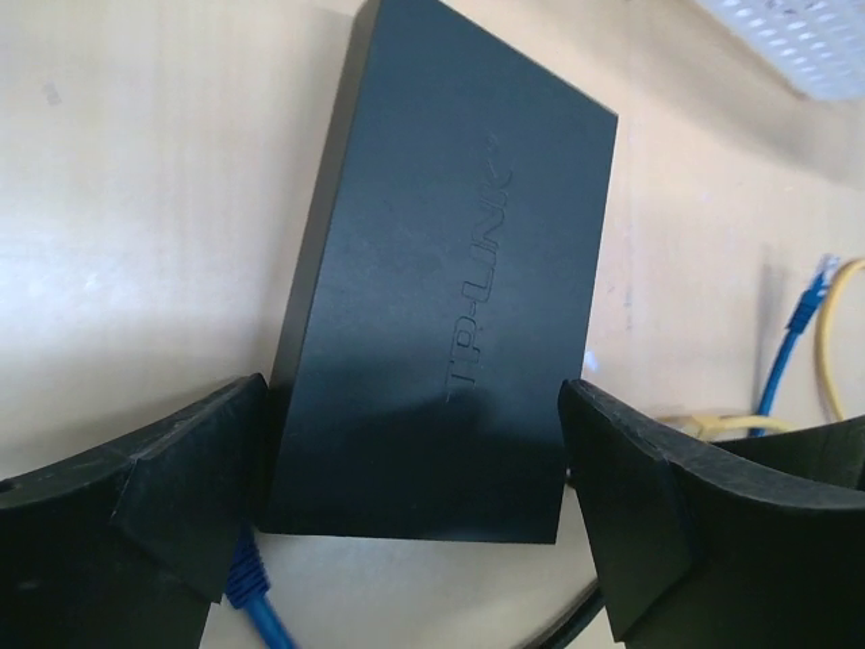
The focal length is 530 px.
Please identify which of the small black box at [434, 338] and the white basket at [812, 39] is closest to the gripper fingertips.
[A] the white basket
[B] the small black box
B
